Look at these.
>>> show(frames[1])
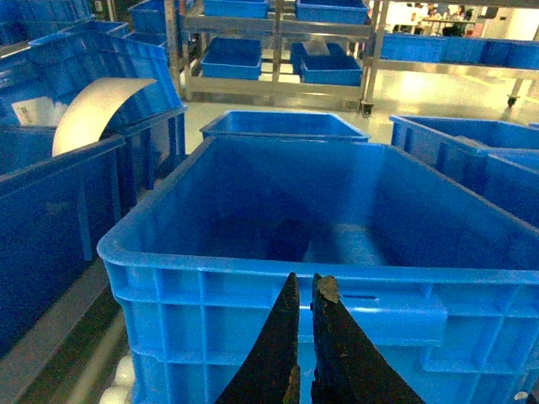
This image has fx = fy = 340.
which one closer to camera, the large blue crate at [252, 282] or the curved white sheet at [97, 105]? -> The large blue crate.
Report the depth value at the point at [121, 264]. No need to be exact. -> 189 mm.
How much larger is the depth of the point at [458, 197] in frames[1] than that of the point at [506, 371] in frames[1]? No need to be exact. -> 135 mm.
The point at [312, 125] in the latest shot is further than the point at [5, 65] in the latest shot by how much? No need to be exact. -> 452 mm.
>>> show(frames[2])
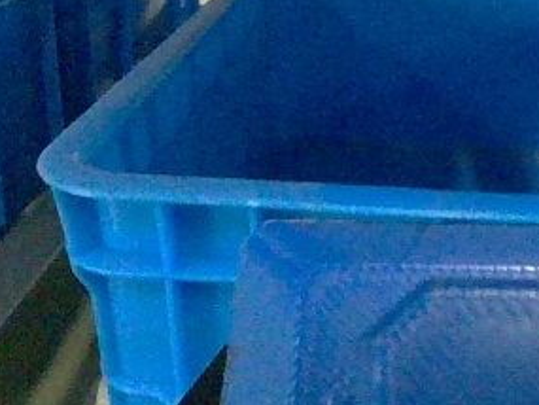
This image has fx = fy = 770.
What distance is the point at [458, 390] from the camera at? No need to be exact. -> 63 mm.
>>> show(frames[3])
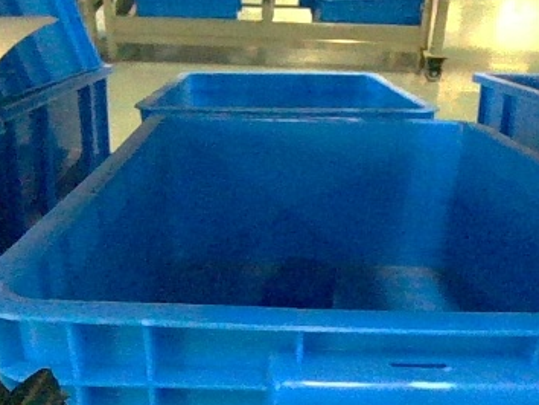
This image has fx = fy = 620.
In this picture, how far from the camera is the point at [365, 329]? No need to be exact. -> 198 mm.
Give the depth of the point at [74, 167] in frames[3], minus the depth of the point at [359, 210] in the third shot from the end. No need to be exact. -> 238 mm.
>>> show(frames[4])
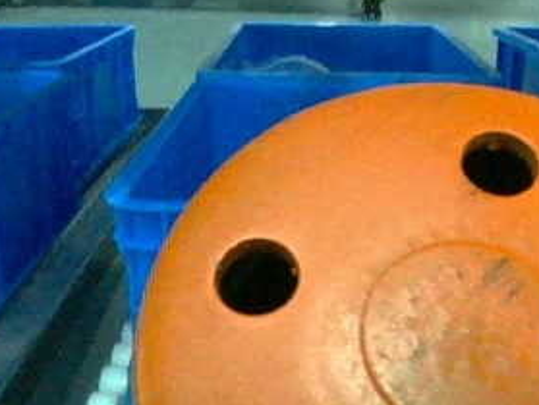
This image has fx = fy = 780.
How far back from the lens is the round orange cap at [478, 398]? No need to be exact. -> 76 mm.
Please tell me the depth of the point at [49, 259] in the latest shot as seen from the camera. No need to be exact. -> 752 mm.
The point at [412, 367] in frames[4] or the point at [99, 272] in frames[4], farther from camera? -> The point at [99, 272] in frames[4].
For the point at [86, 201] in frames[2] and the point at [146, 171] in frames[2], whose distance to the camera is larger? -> The point at [146, 171] in frames[2].
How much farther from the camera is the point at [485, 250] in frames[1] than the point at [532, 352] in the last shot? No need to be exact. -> 238 mm.
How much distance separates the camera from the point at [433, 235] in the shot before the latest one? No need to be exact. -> 628 mm.
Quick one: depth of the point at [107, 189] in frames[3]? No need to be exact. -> 367 mm.
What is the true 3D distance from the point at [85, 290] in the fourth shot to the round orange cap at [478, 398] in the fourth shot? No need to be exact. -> 696 mm.
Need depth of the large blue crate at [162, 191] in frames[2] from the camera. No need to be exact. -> 216 mm.
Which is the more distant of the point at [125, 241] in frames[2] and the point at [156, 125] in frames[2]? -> The point at [156, 125] in frames[2].
